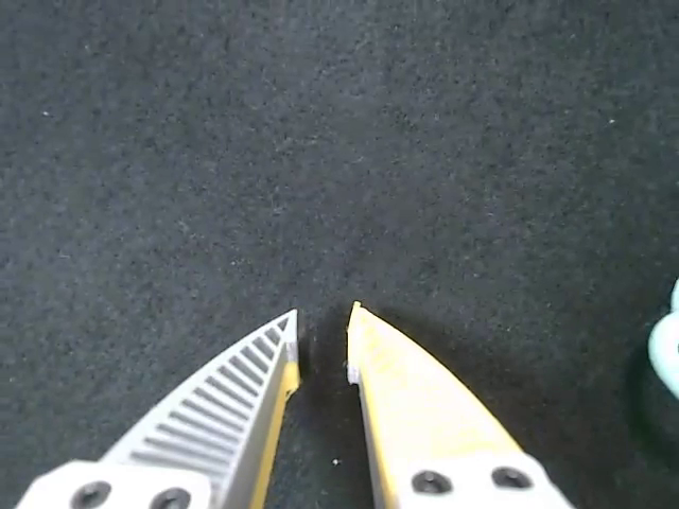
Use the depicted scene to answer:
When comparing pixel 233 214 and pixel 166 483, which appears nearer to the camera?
pixel 166 483

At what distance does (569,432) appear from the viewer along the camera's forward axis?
12.4cm

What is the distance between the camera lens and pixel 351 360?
0.374 feet

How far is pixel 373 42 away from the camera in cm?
13.6

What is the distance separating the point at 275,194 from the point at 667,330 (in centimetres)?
11.0

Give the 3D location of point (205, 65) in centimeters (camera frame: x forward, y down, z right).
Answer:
(13.7, -5.2, -3.5)

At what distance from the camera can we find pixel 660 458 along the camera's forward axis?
123 mm

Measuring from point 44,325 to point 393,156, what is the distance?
0.106 metres

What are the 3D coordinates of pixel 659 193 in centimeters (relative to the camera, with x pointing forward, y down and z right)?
(13.1, -1.5, 9.0)

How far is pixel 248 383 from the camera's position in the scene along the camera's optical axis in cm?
9.8

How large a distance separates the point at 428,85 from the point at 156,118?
0.077m

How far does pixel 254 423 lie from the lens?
0.088 metres

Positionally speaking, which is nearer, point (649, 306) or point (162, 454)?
point (162, 454)

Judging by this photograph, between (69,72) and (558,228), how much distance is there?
0.144 meters

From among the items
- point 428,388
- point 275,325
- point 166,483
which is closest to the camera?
point 166,483

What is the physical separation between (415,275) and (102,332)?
0.281 feet

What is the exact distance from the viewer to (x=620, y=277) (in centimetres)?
13.0

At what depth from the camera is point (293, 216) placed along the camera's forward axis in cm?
13.4

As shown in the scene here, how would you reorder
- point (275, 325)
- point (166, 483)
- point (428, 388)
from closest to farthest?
point (166, 483)
point (428, 388)
point (275, 325)

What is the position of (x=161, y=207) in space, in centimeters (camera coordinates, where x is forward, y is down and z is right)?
(13.5, -1.1, -4.7)

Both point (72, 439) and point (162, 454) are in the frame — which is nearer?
point (162, 454)

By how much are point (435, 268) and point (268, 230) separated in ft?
0.154

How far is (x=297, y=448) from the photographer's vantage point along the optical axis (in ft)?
0.416
